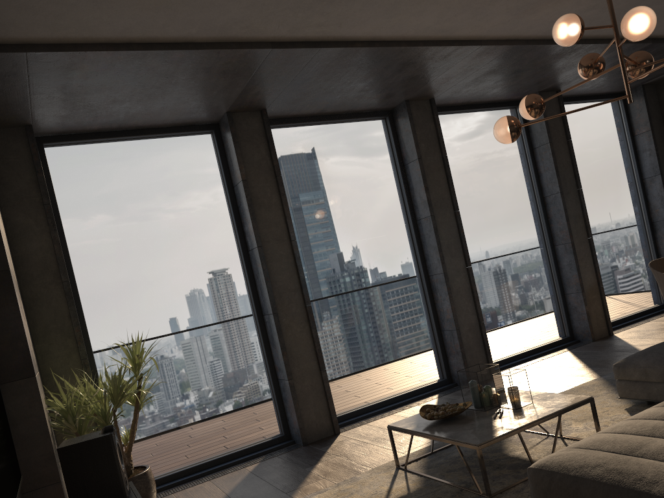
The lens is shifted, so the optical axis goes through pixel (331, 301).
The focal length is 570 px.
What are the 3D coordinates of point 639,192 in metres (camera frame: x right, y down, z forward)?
(4.18, -1.49, 7.80)

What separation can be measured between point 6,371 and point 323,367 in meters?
2.70

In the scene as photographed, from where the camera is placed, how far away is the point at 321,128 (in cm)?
572

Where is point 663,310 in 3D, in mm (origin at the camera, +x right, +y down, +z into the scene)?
(4418, 126, 7642)

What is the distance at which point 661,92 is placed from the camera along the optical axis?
7.66 meters

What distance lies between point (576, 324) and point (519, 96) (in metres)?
2.79

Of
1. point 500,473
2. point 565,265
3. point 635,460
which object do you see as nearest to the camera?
point 635,460

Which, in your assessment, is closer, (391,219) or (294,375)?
(294,375)

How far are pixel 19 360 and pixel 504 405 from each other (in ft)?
9.42

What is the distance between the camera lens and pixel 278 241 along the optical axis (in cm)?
513

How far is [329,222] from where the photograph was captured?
568 cm

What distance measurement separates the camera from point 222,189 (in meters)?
5.22

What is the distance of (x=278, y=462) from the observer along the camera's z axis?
474cm

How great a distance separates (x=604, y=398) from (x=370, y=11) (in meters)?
3.30

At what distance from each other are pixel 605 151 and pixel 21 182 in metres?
6.87

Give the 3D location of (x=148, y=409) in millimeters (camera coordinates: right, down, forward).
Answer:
(-1533, 904, 4793)

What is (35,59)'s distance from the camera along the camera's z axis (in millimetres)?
3362

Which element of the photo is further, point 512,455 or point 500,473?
point 512,455

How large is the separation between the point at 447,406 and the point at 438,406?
9cm

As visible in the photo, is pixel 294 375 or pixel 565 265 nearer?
pixel 294 375

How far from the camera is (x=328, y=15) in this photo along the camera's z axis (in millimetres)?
3746

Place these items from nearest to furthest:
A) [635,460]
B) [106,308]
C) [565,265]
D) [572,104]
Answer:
1. [635,460]
2. [106,308]
3. [565,265]
4. [572,104]

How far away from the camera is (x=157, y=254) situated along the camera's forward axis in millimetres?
4926
